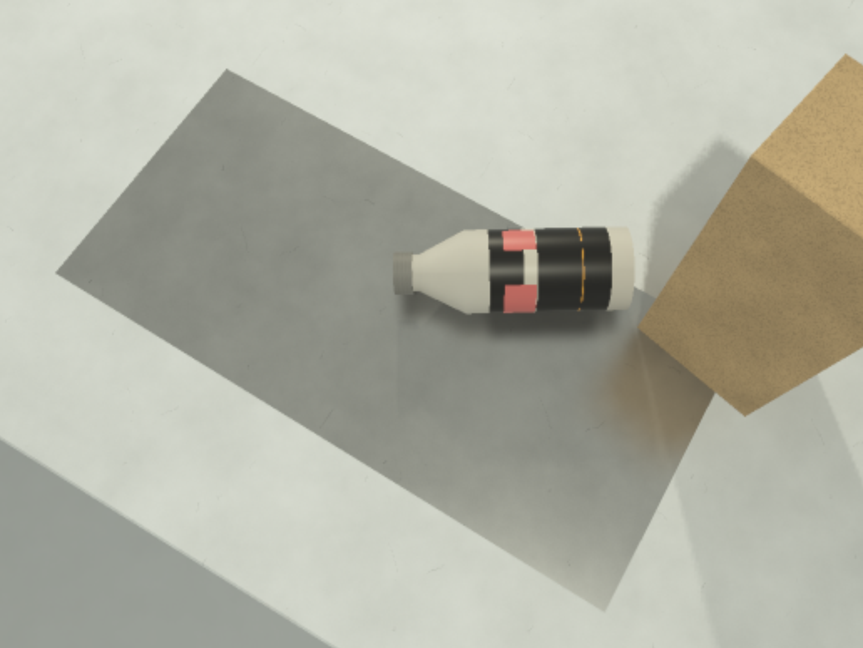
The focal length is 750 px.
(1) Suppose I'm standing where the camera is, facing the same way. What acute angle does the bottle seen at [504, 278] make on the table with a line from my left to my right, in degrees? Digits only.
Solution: 0
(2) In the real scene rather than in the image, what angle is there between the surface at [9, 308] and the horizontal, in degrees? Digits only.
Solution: 0
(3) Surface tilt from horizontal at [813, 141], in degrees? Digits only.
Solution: 0
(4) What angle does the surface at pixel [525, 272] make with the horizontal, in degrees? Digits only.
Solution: 25
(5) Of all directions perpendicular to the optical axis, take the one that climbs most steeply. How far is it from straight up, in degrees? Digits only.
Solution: 71
